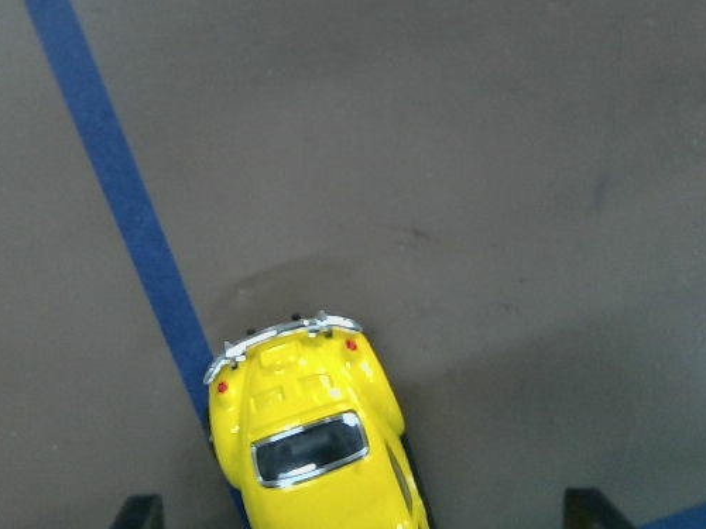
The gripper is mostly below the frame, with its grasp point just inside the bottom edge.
Before approaching the yellow beetle car at (x=322, y=497), the arm must first move 0.009 m to the left and 0.011 m up.
The yellow beetle car at (x=322, y=497) sits 0.142 m from the camera.
